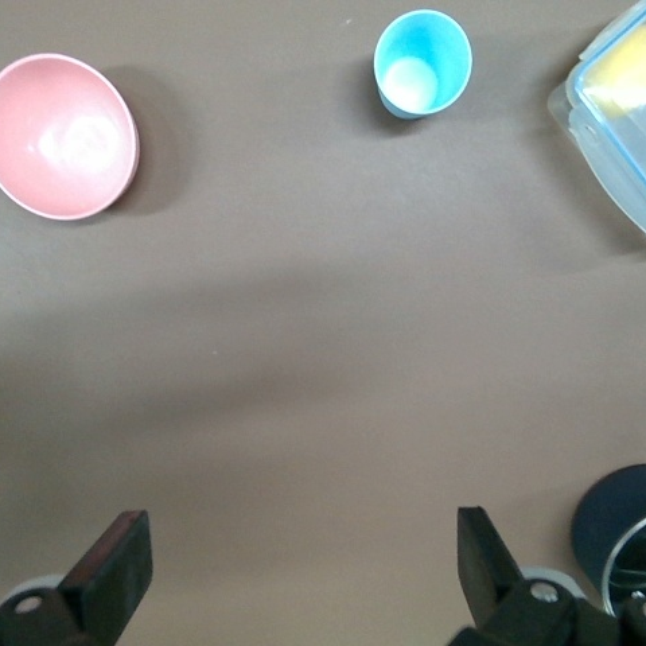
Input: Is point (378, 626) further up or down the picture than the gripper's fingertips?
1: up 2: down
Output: 2
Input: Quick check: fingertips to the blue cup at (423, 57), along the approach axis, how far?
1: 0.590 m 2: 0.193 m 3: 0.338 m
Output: 3
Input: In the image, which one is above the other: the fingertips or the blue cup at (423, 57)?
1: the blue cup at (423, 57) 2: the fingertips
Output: 1
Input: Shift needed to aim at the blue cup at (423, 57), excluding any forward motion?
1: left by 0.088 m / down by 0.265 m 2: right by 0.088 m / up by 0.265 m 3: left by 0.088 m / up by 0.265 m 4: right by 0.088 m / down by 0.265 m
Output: 2
